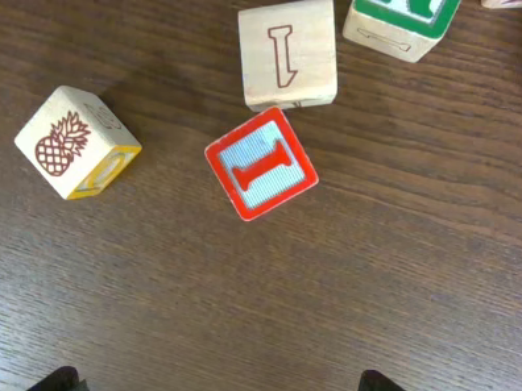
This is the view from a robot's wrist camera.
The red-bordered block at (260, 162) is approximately 3 cm in width.
